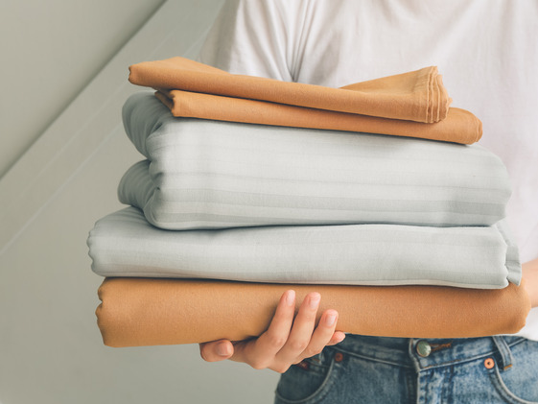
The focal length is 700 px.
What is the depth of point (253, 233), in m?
0.620
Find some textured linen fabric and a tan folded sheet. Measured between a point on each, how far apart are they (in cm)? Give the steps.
Textured linen fabric: at (306, 253), depth ≈ 61.0 cm
Tan folded sheet: at (257, 308), depth ≈ 62.0 cm
Offset across the image ≈ 6.6 cm
Depth offset = 62.0 - 61.0 = 1.0 cm
Straight-line distance = √(offset across the image² + depth offset²) = √(6.6² + 1.0²) = 6.7 cm
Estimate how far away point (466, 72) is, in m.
0.808
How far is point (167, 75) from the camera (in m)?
0.585
